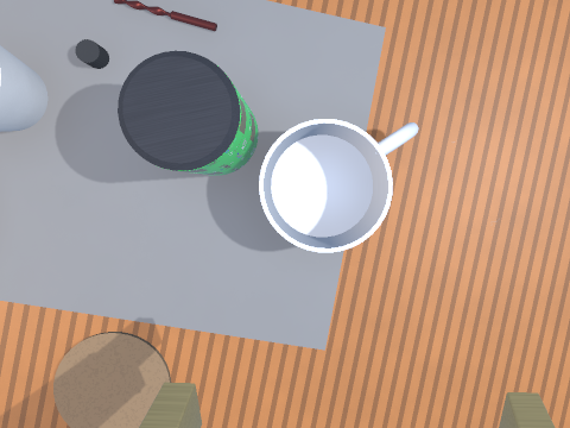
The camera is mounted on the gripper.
The drill bit at (x=171, y=14) sideways from the fingers: how far?
(A) 14 cm left
(B) 14 cm right

A

The can at (x=187, y=115) sideways from the fingers: how far?
(A) 9 cm left
(B) 9 cm right

A

The cup at (x=11, y=93) sideways from the fingers: how far?
(A) 22 cm left
(B) 22 cm right

A

The coaster at (x=109, y=381) sideways from the fingers: how far?
(A) 19 cm right
(B) 19 cm left

B

The cap at (x=92, y=54) sideways from the fingers: how far?
(A) 19 cm right
(B) 19 cm left

B

Point (x=565, y=123) sideways from the fingers: how far?
(A) 18 cm left
(B) 18 cm right

B

